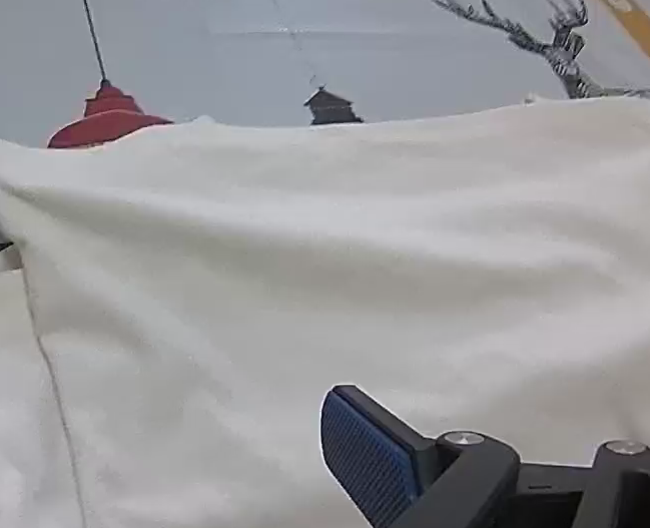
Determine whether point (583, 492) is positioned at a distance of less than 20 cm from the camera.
Yes

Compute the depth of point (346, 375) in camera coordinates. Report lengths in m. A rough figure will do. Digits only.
0.33

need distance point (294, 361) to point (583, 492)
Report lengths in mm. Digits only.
226

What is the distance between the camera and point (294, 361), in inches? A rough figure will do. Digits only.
13

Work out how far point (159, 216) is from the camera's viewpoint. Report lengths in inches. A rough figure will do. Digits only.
12

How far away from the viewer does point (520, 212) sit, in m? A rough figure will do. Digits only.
0.43

